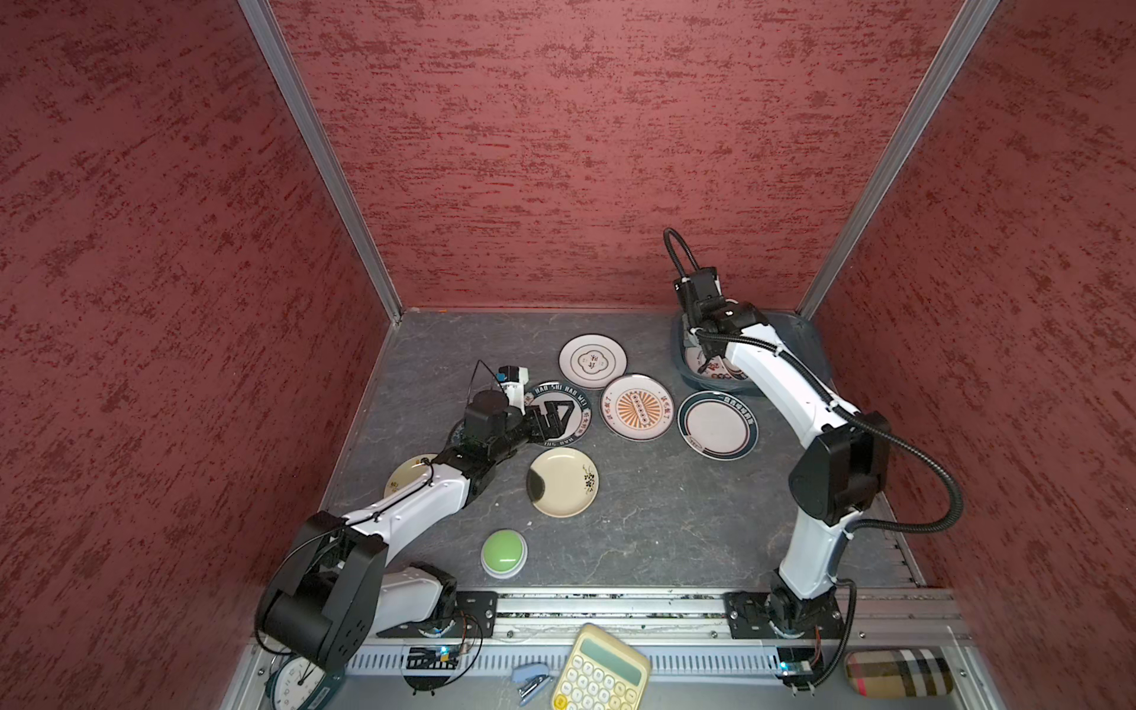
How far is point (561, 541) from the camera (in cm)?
83.9
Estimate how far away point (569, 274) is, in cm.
118.4
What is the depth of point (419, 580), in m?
0.615
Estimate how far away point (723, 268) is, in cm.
116.7
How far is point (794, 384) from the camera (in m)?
0.542
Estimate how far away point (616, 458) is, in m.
0.957
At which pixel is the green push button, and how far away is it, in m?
(504, 552), 0.801 m
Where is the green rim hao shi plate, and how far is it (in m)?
(578, 424), 0.998 m
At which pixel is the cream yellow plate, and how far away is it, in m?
(572, 480), 0.917 m
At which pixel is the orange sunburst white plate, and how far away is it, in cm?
(633, 404), 103.6 cm
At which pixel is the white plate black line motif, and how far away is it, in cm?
(592, 360), 112.7 cm
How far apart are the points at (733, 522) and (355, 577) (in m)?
0.708
